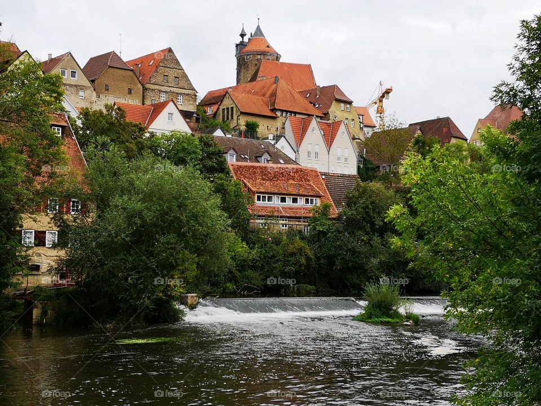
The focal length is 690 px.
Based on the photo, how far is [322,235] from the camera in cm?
5838

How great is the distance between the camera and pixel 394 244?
51.0 ft

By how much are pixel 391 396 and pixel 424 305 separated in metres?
27.3

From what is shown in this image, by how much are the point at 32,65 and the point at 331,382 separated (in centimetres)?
2341

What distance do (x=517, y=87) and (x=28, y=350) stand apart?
67.1ft

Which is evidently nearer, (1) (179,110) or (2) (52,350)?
(2) (52,350)

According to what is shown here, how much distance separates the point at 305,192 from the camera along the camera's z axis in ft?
211

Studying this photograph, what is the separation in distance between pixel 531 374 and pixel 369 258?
1696 inches

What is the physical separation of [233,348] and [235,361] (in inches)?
114

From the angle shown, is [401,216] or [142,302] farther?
[142,302]

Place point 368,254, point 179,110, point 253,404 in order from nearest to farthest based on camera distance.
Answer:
point 253,404 < point 368,254 < point 179,110

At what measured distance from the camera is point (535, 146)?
40.7ft

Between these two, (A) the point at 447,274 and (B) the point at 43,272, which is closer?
(A) the point at 447,274

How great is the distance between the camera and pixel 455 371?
23469mm

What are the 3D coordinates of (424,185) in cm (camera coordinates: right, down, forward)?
(319, -36, 1435)

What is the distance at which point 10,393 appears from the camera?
19016 millimetres

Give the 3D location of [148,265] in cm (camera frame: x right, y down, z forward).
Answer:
(-575, 294, 3269)

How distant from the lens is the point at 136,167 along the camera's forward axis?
3681cm

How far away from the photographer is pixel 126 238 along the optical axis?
104 ft

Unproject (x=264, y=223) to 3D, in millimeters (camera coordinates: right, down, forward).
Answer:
(-492, 1709, 57594)

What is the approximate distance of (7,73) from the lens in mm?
34875

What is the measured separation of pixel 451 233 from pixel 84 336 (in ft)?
67.5

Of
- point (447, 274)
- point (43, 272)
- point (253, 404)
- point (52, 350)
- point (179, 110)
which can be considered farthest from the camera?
point (179, 110)
